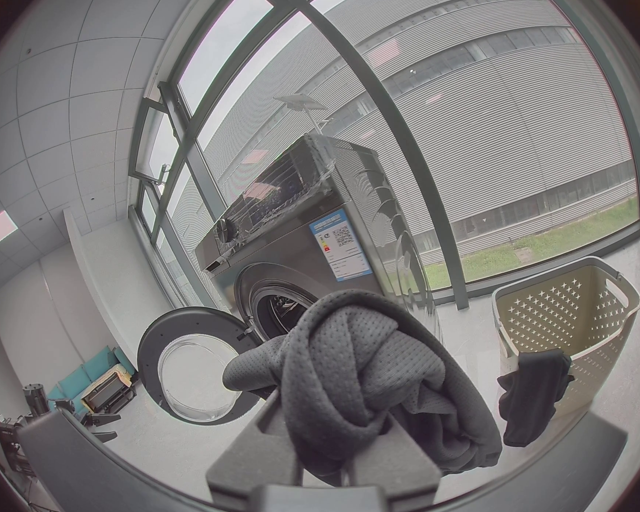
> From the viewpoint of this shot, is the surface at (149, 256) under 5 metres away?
Yes.
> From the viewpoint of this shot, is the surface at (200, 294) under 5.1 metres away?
Yes.
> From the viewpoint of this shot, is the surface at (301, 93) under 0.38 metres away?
No.
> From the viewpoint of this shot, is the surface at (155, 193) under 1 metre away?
No.
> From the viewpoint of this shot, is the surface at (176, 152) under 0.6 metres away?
No.
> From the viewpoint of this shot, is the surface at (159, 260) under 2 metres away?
No.
